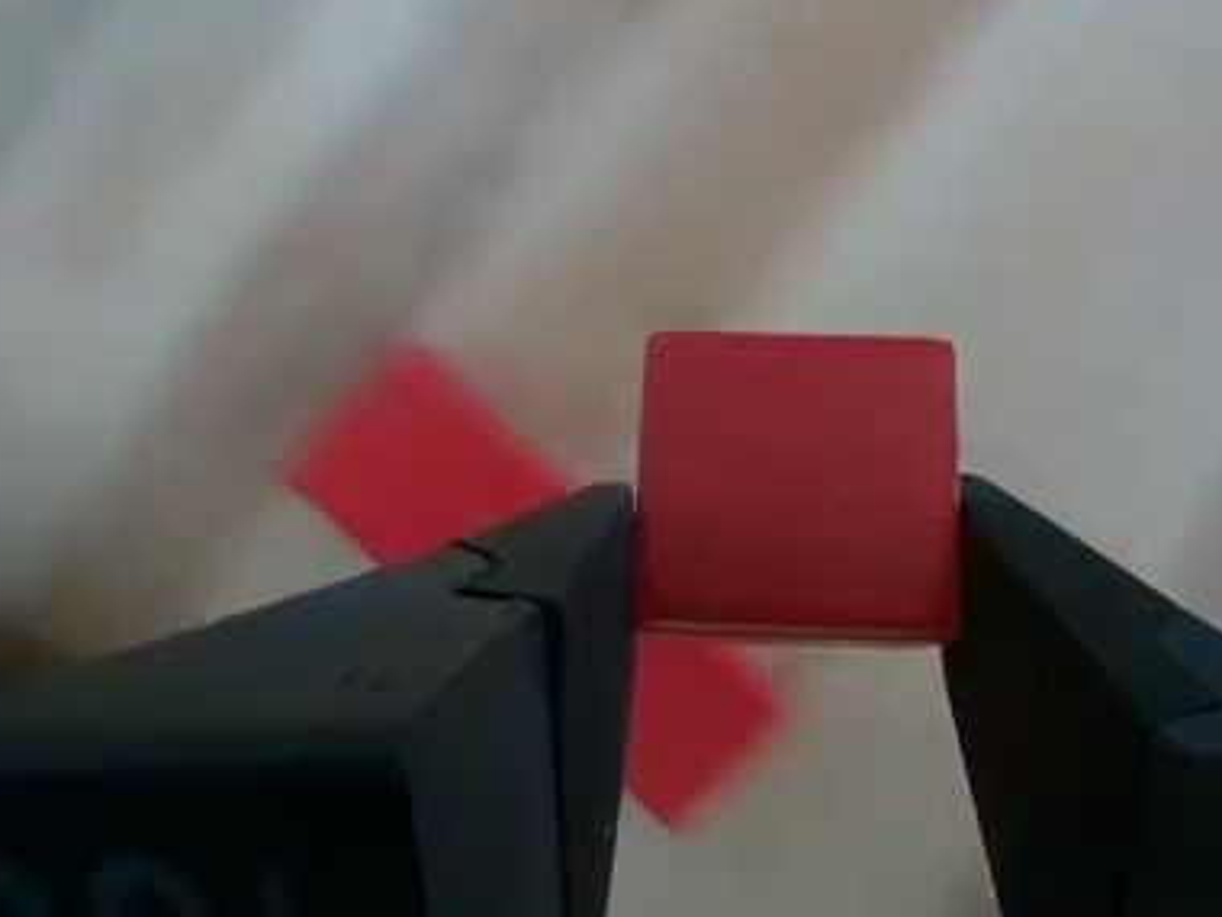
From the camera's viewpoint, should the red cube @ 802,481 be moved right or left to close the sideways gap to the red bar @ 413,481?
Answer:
Left
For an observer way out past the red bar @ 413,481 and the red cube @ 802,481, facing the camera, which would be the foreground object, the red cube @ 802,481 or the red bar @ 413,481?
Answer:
The red bar
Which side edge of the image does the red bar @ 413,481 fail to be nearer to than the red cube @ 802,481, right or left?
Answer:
Right
